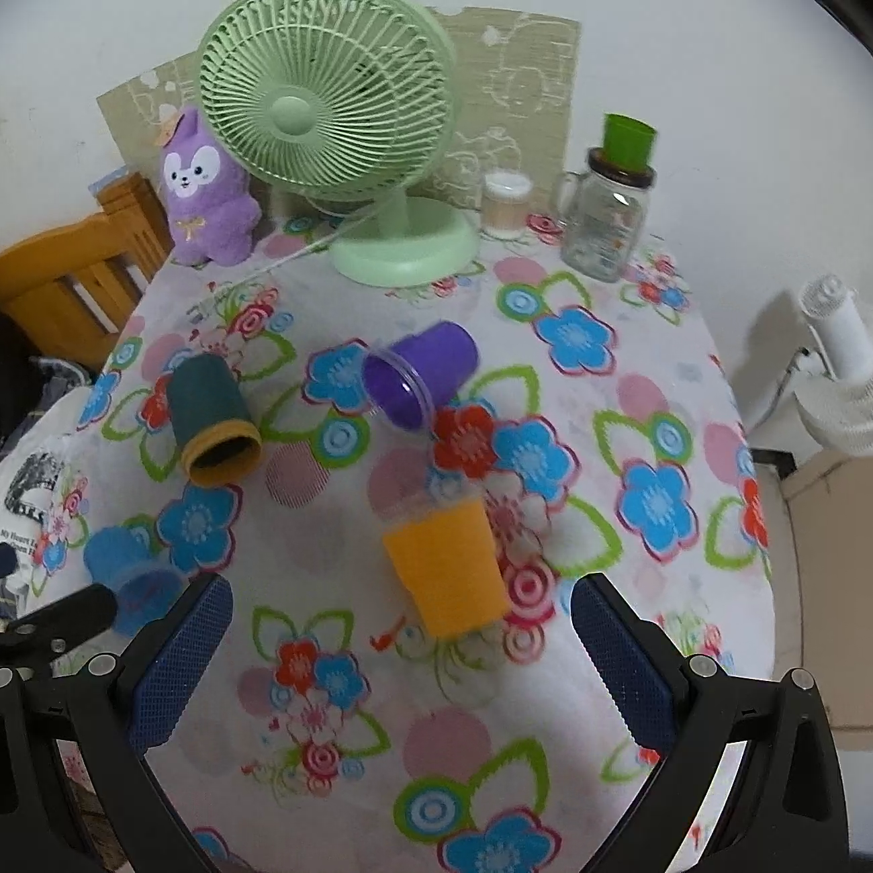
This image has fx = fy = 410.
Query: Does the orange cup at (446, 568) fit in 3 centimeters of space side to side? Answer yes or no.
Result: no
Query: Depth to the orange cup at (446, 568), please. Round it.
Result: 0.23 meters from the camera.
